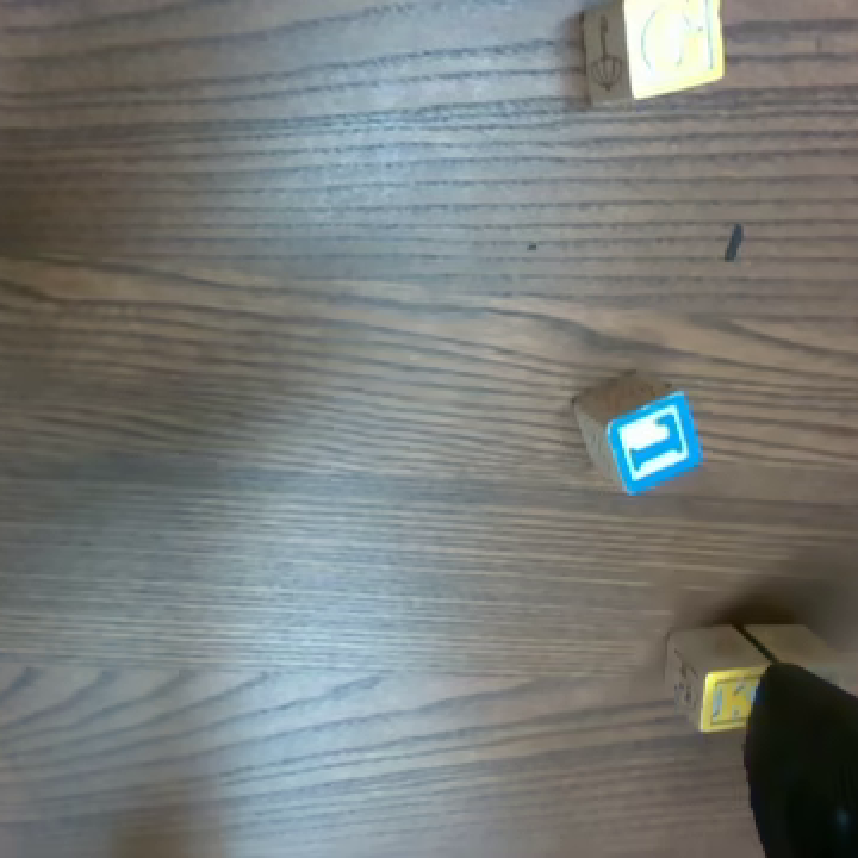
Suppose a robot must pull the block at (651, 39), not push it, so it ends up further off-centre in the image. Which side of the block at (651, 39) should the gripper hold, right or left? Right.
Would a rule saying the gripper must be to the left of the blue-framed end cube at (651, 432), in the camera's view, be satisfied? Yes.
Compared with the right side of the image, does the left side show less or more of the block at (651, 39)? Less.
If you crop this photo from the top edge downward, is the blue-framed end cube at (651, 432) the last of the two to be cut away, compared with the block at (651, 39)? Yes.
